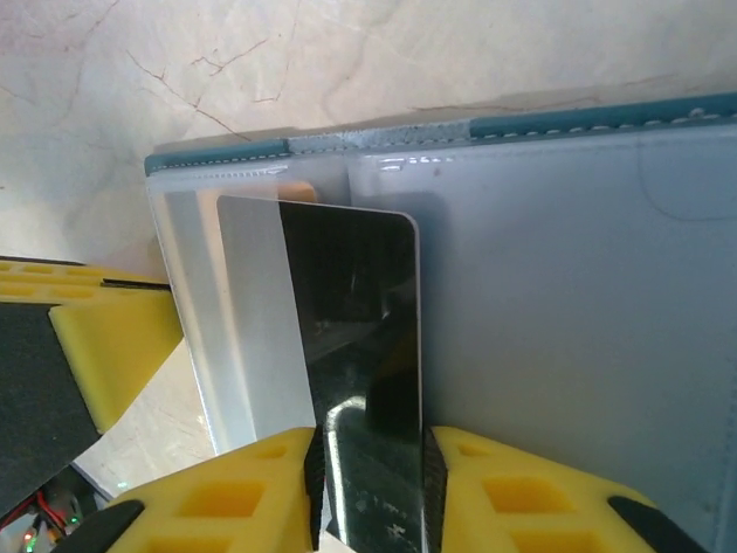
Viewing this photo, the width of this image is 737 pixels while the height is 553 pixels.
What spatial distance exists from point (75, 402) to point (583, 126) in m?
0.126

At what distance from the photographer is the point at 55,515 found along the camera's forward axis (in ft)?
1.074

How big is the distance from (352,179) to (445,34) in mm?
29

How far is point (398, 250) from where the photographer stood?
0.261 feet

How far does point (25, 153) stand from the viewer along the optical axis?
0.608 ft

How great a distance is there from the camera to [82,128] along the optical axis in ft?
0.498

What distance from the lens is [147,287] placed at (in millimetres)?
145

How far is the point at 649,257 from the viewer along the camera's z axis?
0.063 metres

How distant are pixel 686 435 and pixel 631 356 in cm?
1.4

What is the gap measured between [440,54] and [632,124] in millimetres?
32

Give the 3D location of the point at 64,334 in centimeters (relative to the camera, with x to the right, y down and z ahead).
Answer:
(-7.3, 1.4, 10.8)

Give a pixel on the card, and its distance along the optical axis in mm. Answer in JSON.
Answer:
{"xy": [348, 299], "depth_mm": 89}

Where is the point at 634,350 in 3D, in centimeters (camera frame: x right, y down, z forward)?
(3.9, 1.1, 6.7)

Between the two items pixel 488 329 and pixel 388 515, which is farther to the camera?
pixel 388 515

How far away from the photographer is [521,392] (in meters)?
0.078

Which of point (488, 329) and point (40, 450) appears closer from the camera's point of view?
point (488, 329)

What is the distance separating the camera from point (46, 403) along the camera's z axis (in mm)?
110

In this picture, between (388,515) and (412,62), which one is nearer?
(412,62)
